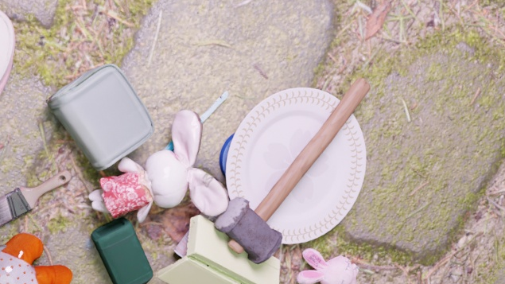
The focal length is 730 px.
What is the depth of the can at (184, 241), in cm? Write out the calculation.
Edge pixels: (173, 251), (210, 220)
Physical size ≈ 7.3 cm
Size in the image = √((210 - 173)² + (251 - 220)²) = 48 px
Depth = focal length × physical size / size in the image = 730 × 7.3 / 48 = 111.0 cm
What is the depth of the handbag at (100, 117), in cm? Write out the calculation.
Edge pixels: (76, 78), (128, 154)
Physical size ≈ 12.9 cm
Size in the image = √((128 - 76)² + (154 - 78)²) = 92 px
Depth = focal length × physical size / size in the image = 730 × 12.9 / 92 = 102.4 cm
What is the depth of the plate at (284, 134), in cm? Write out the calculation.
Edge pixels: (296, 88), (296, 244)
Physical size ≈ 24.1 cm
Size in the image = 244 - 88 = 156 px
Depth = focal length × physical size / size in the image = 730 × 24.1 / 156 = 112.8 cm
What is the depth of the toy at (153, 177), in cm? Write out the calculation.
Edge pixels: (88, 197), (228, 197)
Physical size ≈ 20.2 cm
Size in the image = 228 - 88 = 140 px
Depth = focal length × physical size / size in the image = 730 × 20.2 / 140 = 105.3 cm
